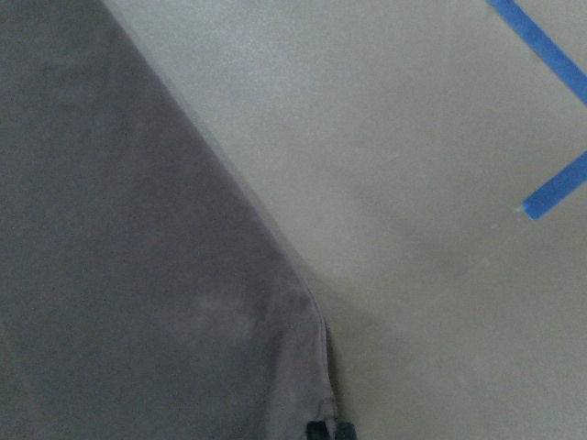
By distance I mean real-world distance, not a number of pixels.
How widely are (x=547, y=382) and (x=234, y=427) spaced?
135 mm

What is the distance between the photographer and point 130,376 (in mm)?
193

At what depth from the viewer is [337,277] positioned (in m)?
0.193

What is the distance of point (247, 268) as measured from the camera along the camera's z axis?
196 millimetres

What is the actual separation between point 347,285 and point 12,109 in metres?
0.193

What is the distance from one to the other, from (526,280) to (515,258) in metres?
0.010

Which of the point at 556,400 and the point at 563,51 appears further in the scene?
the point at 563,51

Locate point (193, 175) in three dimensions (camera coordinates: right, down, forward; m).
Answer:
(-0.049, -0.021, 0.206)

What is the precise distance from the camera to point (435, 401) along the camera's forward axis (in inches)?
7.15

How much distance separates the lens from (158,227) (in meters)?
0.203

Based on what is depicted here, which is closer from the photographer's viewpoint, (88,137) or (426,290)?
(426,290)

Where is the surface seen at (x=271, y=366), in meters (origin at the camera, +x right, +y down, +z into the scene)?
(-0.010, 0.066, 0.188)

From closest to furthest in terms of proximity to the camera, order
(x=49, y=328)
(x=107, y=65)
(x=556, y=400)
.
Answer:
(x=556, y=400), (x=49, y=328), (x=107, y=65)

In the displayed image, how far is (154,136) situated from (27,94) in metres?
0.074

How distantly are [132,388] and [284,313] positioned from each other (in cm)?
7.7

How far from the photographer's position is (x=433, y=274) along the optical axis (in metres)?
0.190

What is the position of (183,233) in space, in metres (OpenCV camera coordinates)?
(-0.053, 0.007, 0.202)

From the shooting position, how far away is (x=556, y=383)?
0.588 feet

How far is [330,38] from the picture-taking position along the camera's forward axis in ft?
0.695

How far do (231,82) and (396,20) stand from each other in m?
0.088

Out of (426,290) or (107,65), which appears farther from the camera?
(107,65)

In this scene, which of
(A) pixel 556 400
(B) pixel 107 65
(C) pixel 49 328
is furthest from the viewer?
(B) pixel 107 65

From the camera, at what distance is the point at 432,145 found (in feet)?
0.653
